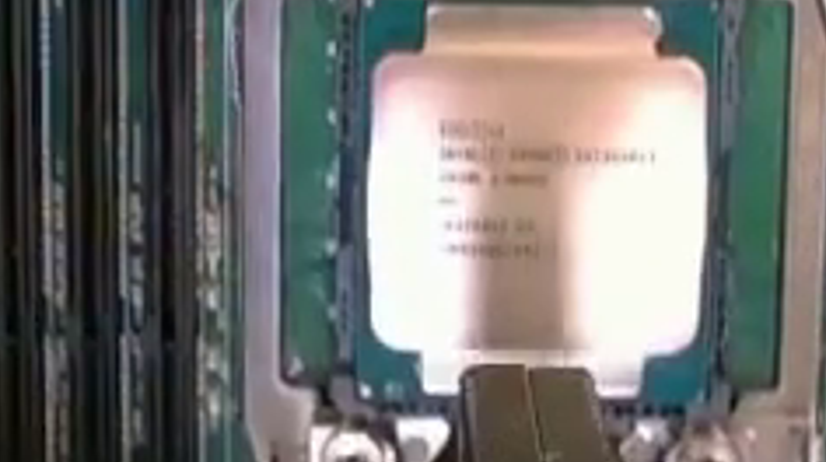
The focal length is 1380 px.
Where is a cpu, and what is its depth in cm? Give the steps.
Pixel: (537, 204)
Endpoints: (365, 199), (708, 199)
Size in pixels = 708 - 365 = 343 px
Actual size ≈ 4.3 cm
Distance from the camera = focal length · actual size / size in pixels = 1380 · 4.3 / 343 = 17.3 cm
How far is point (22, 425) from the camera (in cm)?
18.5
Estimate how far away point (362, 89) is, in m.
0.175
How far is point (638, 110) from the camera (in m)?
0.173
